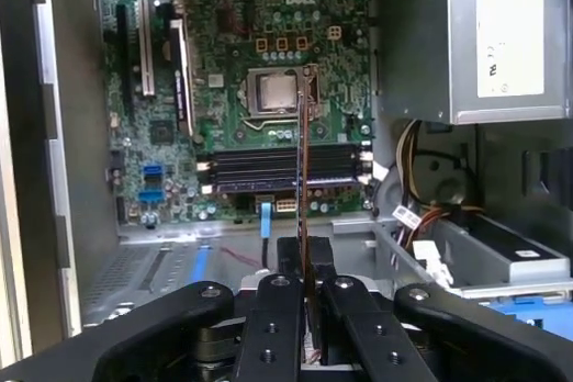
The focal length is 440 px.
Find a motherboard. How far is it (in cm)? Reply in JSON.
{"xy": [208, 51], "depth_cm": 39.9}
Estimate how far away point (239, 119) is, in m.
0.41
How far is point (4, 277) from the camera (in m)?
0.42
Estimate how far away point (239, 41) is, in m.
0.40
